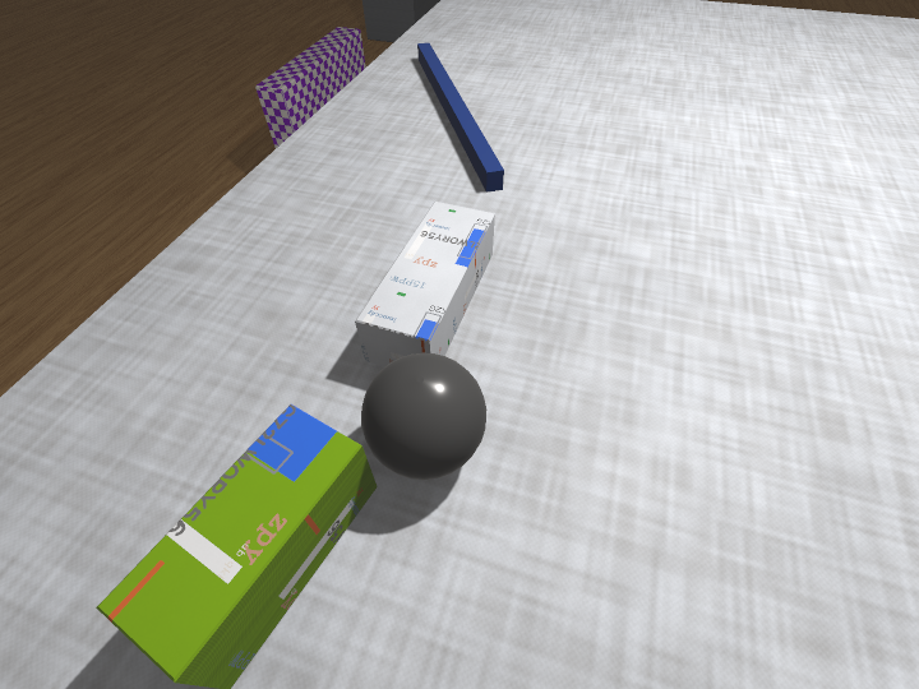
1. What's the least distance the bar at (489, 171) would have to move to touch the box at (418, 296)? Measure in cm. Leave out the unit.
7.3
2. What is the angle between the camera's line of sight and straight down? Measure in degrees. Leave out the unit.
39
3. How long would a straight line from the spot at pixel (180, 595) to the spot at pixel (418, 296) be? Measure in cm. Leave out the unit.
16.1
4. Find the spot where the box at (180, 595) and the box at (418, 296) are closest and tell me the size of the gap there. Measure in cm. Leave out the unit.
5.8
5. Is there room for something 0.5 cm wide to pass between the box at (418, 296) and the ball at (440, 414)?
yes
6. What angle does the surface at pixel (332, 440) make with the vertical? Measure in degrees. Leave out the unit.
90
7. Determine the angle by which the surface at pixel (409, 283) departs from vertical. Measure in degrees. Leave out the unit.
90
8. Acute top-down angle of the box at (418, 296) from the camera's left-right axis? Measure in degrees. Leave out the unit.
70
